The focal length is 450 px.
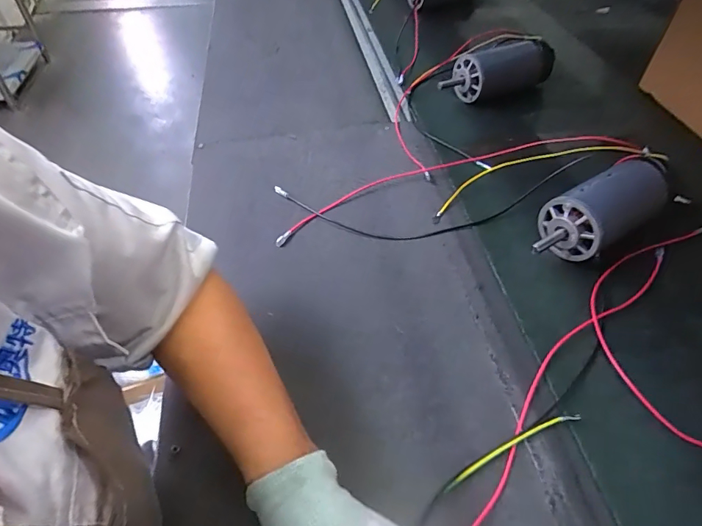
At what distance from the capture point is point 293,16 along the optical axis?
1072mm

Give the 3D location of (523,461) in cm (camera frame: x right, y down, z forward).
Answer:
(13.9, 16.1, 36.6)

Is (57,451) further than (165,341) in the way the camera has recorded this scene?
No

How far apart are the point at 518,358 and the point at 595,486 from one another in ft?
0.382

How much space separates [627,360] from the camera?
17.14 inches

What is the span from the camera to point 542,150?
1.890 feet

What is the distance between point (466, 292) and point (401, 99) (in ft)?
1.429

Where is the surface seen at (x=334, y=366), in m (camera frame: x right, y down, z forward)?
(-0.016, 0.098, 0.431)

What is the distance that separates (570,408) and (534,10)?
941mm

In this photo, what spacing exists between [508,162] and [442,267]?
19.2 cm

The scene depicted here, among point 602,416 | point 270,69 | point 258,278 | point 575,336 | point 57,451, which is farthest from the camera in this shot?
point 270,69

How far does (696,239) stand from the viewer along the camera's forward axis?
0.549 m

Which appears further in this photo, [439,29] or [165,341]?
[439,29]

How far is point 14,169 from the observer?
0.198 meters

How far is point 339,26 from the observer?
1.015 m

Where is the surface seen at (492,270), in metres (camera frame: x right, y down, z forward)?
(0.159, 0.009, 0.507)

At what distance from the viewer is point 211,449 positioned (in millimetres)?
376

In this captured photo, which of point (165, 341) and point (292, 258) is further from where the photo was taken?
point (292, 258)

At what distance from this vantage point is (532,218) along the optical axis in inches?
21.82

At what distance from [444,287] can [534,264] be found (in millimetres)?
114

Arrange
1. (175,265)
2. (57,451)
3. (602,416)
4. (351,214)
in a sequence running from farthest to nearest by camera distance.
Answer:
(351,214)
(602,416)
(175,265)
(57,451)

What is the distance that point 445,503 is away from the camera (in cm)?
34.4

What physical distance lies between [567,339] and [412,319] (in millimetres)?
150
